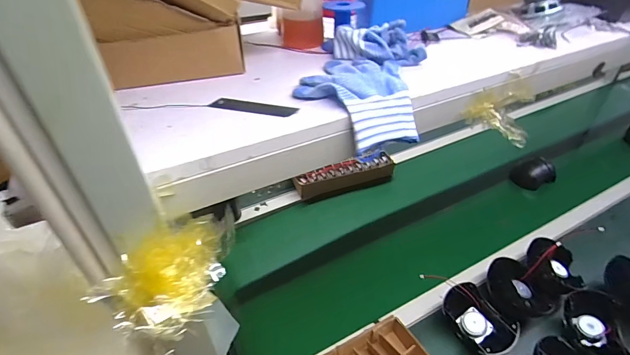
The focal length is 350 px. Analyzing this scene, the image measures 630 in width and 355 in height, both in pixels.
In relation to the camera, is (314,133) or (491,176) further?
(491,176)

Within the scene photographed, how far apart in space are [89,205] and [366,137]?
25.9 cm

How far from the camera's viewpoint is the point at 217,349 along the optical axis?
62.2cm

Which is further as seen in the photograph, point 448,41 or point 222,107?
point 448,41

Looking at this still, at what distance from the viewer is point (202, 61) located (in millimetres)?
440

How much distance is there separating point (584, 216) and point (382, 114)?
854 mm

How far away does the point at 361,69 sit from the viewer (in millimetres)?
453

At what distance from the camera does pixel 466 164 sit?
1072mm

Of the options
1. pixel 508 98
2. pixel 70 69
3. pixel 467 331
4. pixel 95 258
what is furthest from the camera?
pixel 467 331

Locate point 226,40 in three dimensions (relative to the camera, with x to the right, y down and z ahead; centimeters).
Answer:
(-11.0, -17.0, 43.8)

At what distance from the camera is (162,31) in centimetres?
40.6

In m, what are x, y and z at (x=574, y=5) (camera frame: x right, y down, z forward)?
(0.470, -0.311, 0.639)

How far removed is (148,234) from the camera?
0.279m

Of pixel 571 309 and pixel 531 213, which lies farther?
pixel 531 213

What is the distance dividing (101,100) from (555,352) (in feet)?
2.528

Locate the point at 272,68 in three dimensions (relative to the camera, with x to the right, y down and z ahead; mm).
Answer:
(-59, -152, 493)

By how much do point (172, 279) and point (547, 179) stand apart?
1.116m

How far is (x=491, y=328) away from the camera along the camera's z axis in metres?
0.671

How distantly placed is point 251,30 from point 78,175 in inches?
18.63

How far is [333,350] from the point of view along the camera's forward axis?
0.632 meters

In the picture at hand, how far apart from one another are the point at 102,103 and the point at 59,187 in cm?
6.9

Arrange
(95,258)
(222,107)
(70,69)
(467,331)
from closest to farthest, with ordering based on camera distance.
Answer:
(70,69), (95,258), (222,107), (467,331)

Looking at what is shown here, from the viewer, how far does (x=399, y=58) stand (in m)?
0.485
